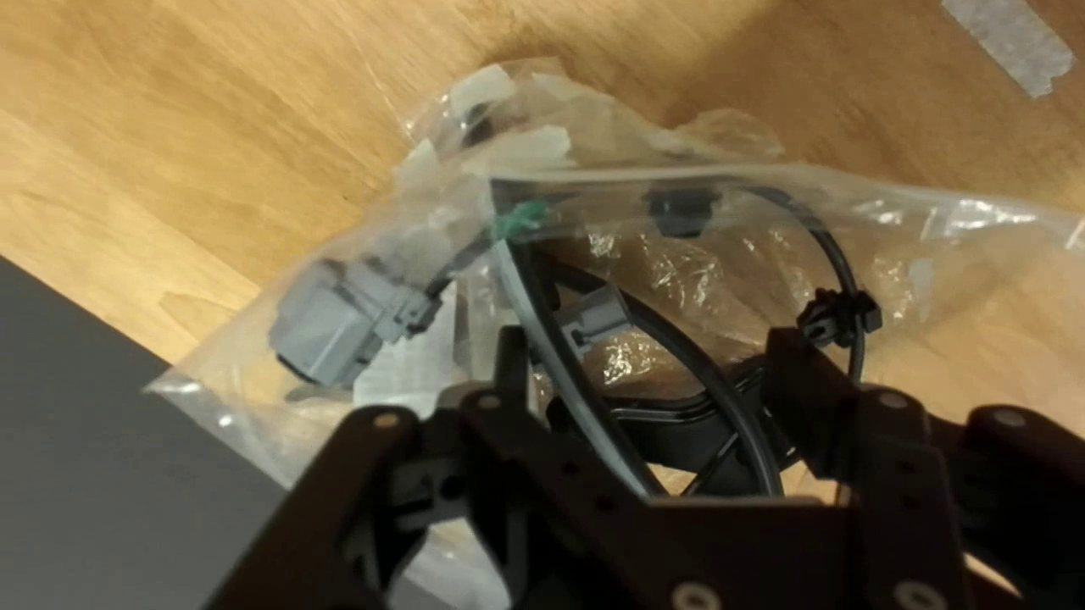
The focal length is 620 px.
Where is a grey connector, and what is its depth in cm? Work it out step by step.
Location: (593, 318)
Edge pixels: (582, 297), (606, 336)
Apparent size = √((606 − 582)² + (336 − 297)²) = 46 px
True size ≈ 1.4 cm
Distance from the camera = focal length × true size ÷ apparent size = 620 × 1.4 ÷ 46 = 18.9 cm
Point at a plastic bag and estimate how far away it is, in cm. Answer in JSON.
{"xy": [966, 261], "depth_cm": 20.1}
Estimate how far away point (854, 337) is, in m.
0.201
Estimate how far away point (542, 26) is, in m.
0.185
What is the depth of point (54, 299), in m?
0.277
